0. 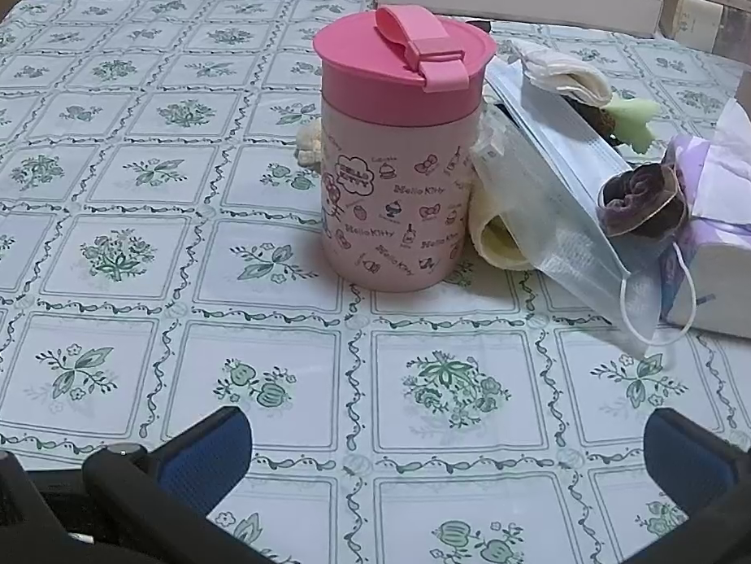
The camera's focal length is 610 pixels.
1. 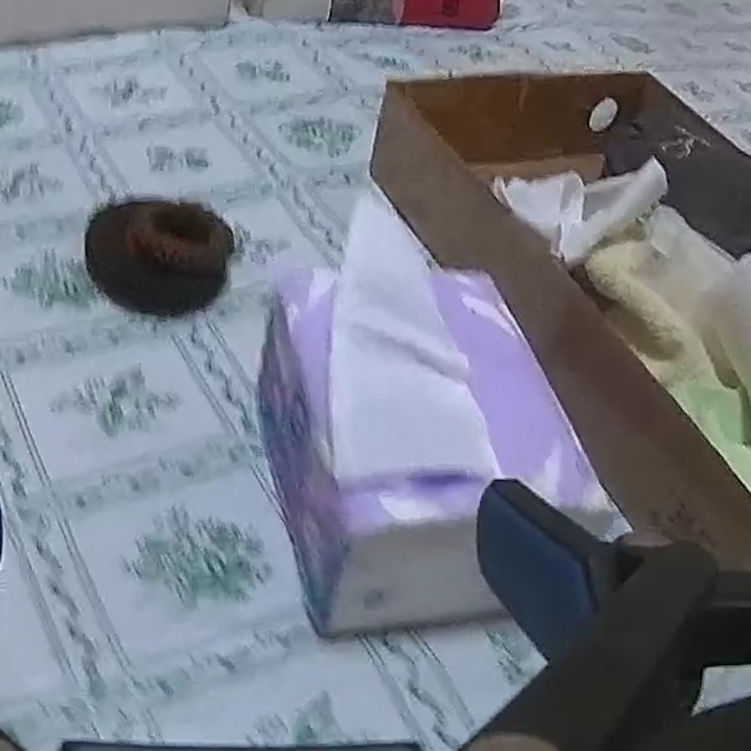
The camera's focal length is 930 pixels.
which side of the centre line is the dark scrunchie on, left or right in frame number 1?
left
